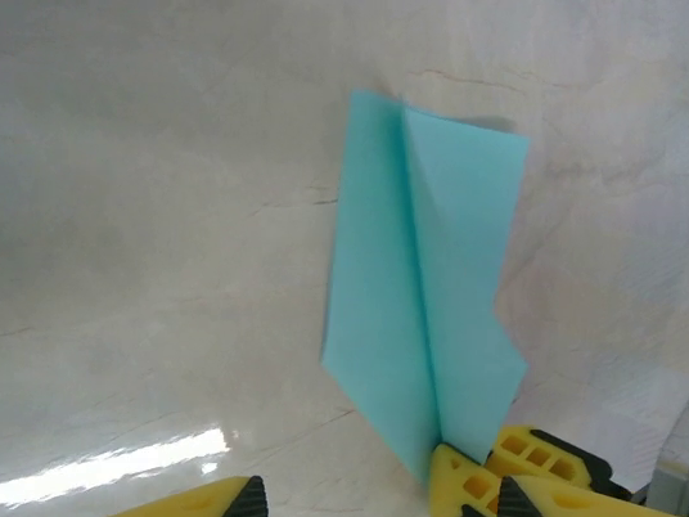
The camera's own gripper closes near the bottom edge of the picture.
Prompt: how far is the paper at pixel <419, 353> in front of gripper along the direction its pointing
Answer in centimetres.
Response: Something like 11.6 centimetres.

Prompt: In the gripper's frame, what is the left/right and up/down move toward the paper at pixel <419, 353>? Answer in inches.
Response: Shift 0.7 inches to the right and 1.5 inches down.

